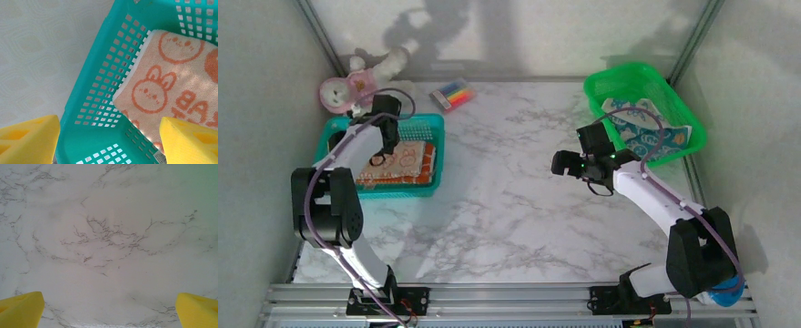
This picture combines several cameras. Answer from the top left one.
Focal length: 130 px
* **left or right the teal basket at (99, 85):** left
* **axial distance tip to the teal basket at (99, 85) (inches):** 3
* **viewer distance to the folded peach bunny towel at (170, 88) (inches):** 6
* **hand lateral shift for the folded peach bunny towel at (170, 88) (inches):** right: 3
